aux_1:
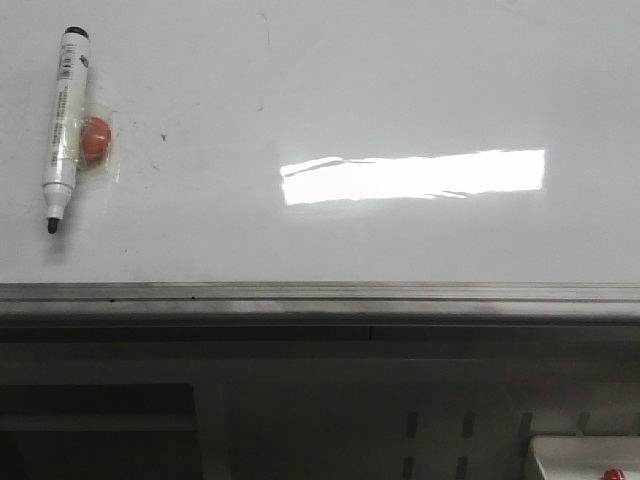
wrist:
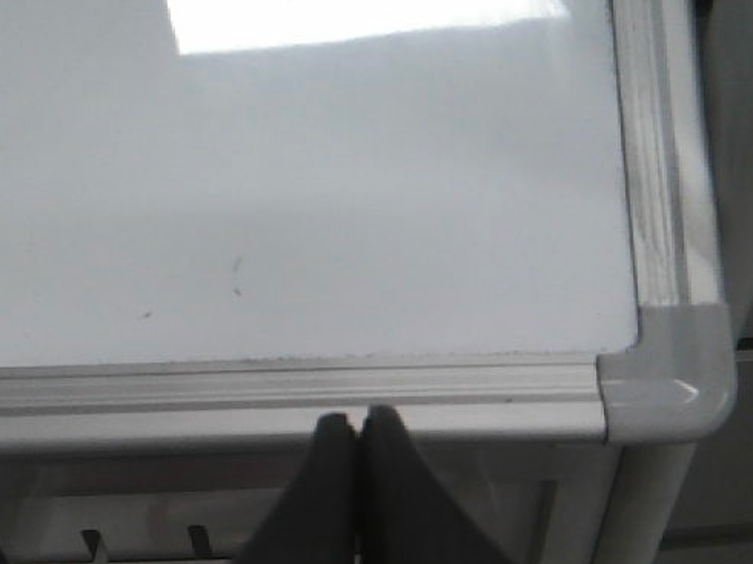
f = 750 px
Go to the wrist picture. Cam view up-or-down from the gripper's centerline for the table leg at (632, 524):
down
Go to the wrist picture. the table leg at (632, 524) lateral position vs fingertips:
3.8 inches right
